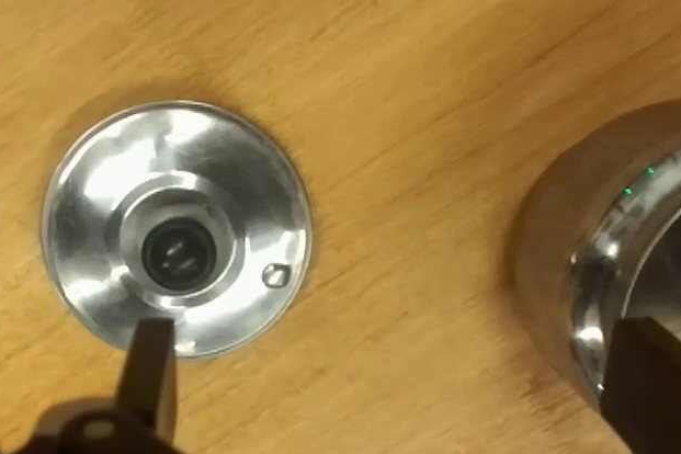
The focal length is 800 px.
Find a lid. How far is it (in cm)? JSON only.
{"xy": [177, 227], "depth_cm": 26.5}
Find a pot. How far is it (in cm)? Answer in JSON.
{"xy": [563, 243], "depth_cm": 25.8}
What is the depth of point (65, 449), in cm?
11.0
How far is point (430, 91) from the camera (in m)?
0.283
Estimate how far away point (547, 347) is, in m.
0.284
